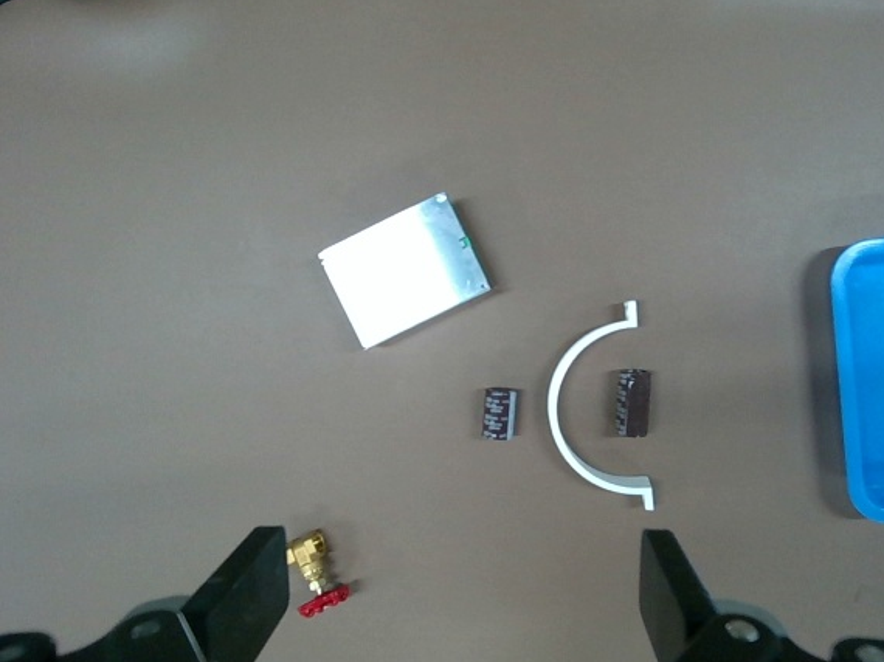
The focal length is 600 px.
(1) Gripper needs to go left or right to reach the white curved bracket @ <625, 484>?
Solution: right
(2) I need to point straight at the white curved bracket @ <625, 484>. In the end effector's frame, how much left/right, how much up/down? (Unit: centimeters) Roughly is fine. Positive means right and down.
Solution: (13, 12)
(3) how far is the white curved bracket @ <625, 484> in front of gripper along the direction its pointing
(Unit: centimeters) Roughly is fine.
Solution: 40
